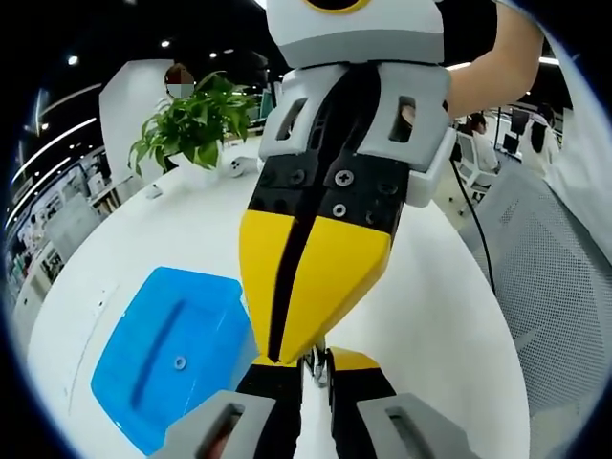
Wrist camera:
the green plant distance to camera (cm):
35.2
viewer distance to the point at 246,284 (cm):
5.9
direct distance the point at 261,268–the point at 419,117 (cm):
6.9
